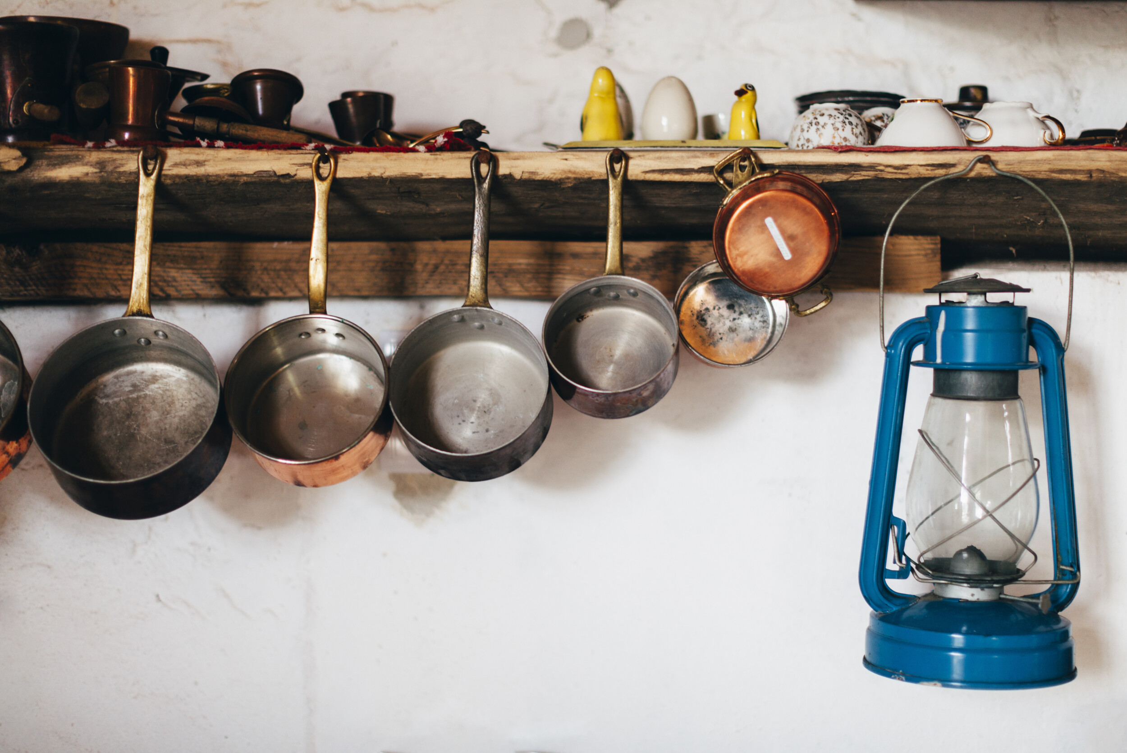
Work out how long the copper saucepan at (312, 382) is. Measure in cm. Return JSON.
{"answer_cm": 26.0}
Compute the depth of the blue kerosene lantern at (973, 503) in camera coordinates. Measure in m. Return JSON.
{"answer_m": 0.697}
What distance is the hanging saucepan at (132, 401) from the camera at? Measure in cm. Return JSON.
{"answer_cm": 78.0}
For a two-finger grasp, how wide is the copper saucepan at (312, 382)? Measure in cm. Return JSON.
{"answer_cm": 12.6}
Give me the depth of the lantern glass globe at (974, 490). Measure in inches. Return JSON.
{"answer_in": 27.5}
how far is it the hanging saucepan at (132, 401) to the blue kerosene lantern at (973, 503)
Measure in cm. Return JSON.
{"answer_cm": 63.8}
